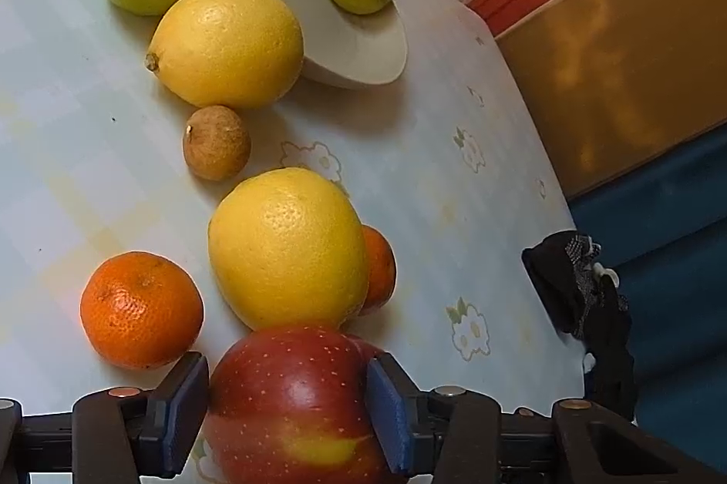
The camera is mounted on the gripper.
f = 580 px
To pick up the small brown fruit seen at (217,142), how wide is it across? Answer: 26 millimetres
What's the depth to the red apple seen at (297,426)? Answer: 140 millimetres
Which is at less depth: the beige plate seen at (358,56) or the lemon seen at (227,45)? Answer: the lemon
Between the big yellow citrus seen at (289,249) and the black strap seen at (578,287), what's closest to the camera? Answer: the big yellow citrus
